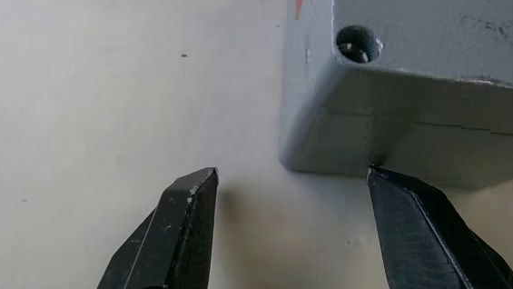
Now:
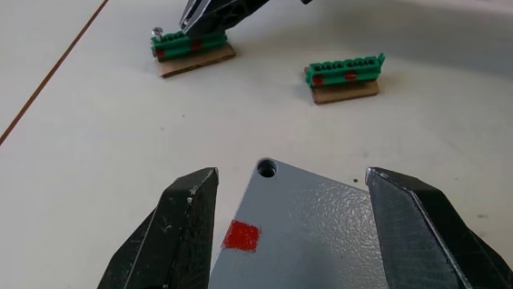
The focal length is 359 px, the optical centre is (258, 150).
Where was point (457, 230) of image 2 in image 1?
on the gripper
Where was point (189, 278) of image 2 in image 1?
on the gripper
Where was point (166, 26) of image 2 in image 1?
out of view
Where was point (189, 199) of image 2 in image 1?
on the gripper
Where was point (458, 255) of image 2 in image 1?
on the gripper
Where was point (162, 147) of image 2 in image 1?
out of view
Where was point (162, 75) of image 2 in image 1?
out of view
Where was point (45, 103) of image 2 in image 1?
out of view
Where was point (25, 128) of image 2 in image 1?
out of view
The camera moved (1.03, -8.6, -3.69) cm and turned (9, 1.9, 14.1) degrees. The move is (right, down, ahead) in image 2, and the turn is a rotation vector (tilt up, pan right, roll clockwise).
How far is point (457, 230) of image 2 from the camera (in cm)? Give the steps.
Match in image 1: it moves with the camera, so can't triangulate
Depth by eye ≈ 6.6 cm
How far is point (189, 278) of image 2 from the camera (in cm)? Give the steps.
Match in image 1: it moves with the camera, so can't triangulate
Depth by eye ≈ 6.8 cm
